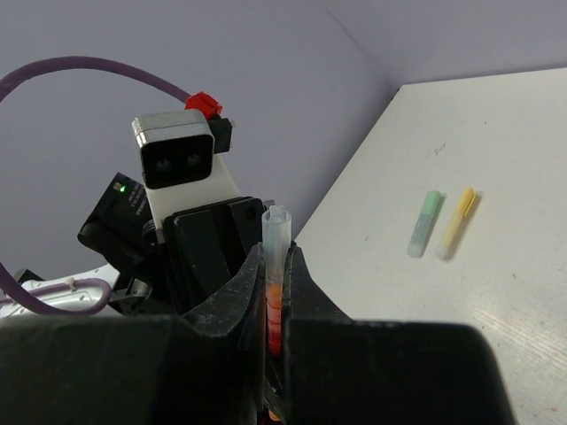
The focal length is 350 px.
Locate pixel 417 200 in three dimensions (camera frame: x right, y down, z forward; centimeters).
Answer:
(22.8, -1.9, 62.5)

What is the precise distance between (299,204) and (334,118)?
237 millimetres

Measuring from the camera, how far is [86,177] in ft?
2.293

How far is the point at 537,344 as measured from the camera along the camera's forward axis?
14.85 inches

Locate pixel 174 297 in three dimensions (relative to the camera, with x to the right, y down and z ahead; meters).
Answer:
(-0.074, 0.055, 0.220)

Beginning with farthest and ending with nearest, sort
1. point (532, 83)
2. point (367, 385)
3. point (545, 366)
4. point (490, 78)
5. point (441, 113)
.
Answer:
1. point (441, 113)
2. point (490, 78)
3. point (532, 83)
4. point (545, 366)
5. point (367, 385)

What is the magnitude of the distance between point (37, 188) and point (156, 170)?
0.628 meters

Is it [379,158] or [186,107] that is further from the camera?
[379,158]

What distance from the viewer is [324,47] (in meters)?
0.832

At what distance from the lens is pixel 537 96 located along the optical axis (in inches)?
21.63

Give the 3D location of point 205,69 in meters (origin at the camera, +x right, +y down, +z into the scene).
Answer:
(-0.182, -0.301, 0.740)

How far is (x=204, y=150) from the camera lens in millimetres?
205

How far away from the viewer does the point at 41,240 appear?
69.4 cm

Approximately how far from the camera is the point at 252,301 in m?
0.088

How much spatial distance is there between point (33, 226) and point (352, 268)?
632 mm

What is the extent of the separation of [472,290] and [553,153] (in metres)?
0.224

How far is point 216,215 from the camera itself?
0.210 meters

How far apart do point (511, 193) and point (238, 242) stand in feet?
1.483

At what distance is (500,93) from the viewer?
2.013 feet

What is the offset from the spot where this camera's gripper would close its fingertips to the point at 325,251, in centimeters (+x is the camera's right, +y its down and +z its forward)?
(8.0, 7.0, 60.1)

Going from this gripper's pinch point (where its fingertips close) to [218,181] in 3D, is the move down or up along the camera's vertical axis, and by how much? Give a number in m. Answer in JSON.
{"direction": "up", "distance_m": 0.037}

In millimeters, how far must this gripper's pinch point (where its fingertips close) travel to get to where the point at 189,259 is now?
68

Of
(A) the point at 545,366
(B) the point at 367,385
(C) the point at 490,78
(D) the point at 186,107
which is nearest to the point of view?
(B) the point at 367,385

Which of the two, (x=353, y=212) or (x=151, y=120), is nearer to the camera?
(x=151, y=120)

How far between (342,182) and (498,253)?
430mm

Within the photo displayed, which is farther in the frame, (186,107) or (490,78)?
(490,78)

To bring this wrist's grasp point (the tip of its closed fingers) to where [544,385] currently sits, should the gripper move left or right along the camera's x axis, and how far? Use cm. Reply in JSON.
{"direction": "right", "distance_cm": 26.6}
